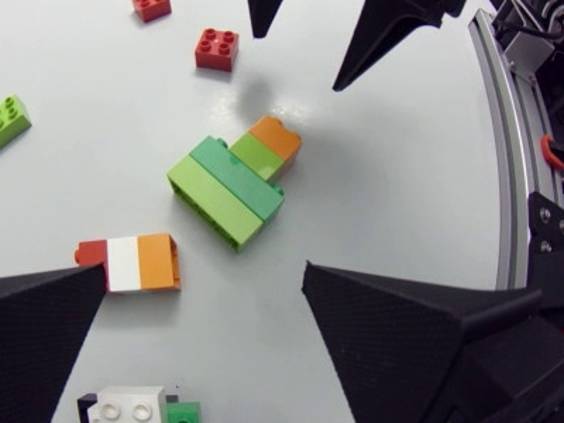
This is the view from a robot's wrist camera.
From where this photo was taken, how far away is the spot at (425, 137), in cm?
26.4 centimetres

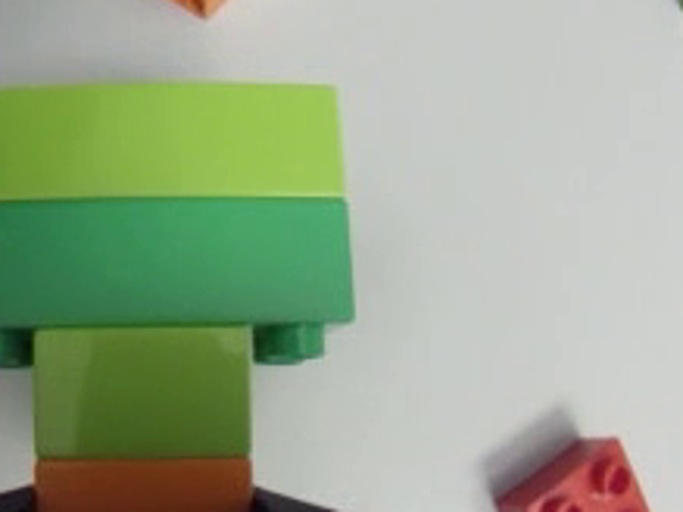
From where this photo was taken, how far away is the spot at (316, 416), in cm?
16.9 centimetres

